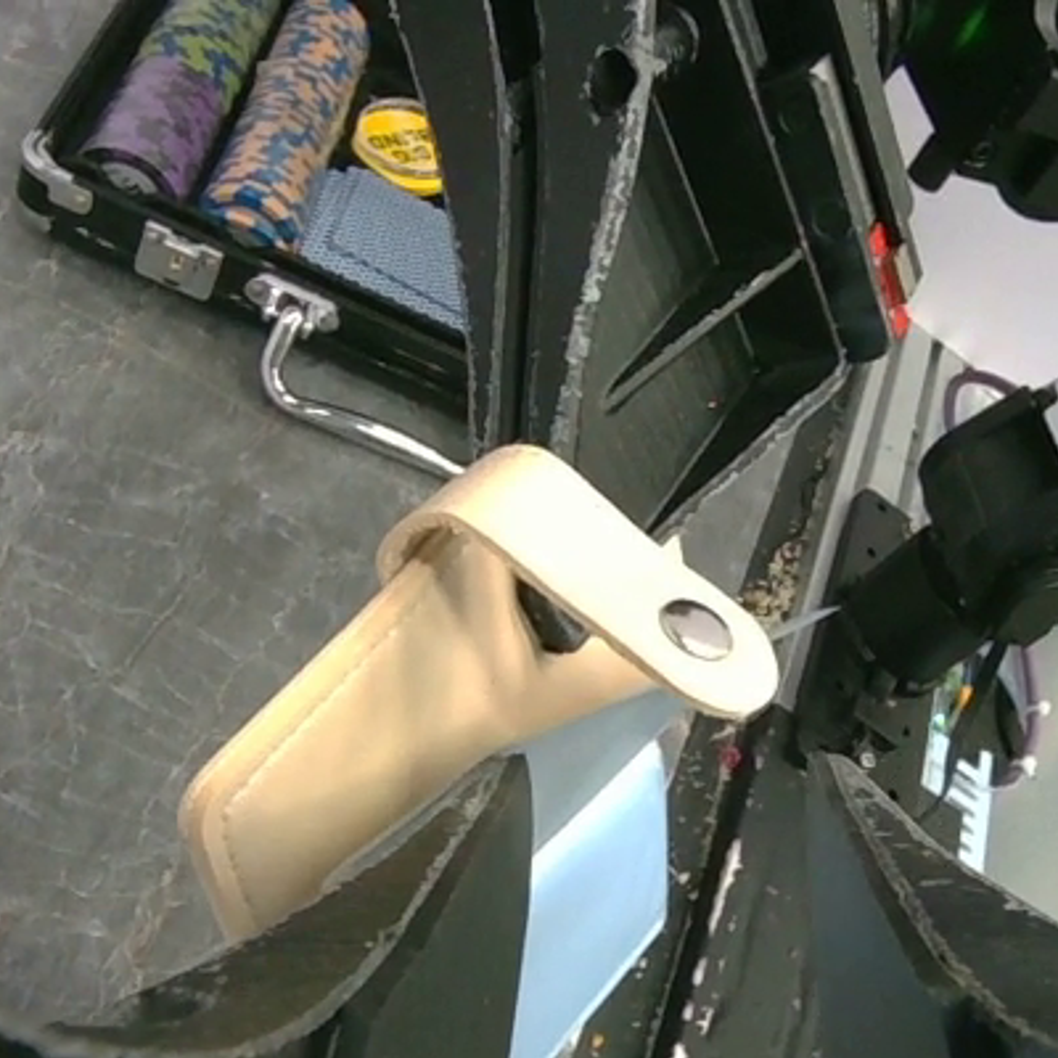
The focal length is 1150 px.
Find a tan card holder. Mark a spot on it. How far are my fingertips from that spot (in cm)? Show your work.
Where the fingertips would meet: pixel (667, 781), depth ~ 14.9 cm
Tan card holder: pixel (435, 686), depth ~ 14.5 cm
Ahead = object depth - fingertip depth = 14.5 - 14.9 = -0.4 cm
Right of the fingertips ~ -2.9 cm
Down from the fingertips ~ -1.2 cm
Distance = sqrt(ahead**2 + right**2 + down**2) = sqrt((-0.4)**2 + (-2.9)**2 + (-1.2)**2) = 3.2 cm
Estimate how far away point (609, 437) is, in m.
0.174
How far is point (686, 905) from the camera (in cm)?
44.6
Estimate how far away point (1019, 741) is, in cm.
59.7
